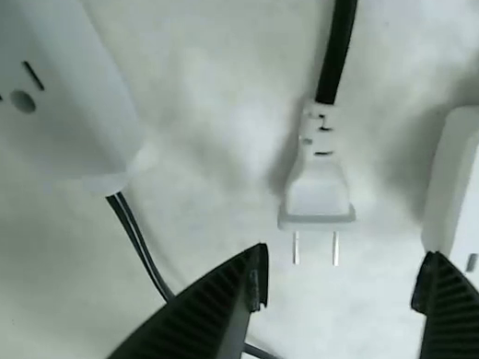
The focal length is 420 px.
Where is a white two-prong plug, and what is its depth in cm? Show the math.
Location: (316, 202)
Endpoints: (288, 178), (348, 193)
Size in the image = √((348 − 288)² + (193 − 178)²) = 62 px
True size ≈ 1.9 cm
Depth = focal length × true size ÷ size in the image = 420 × 1.9 ÷ 62 = 12.9 cm
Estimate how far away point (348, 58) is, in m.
0.109
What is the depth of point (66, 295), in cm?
18.2
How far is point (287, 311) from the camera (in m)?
0.180
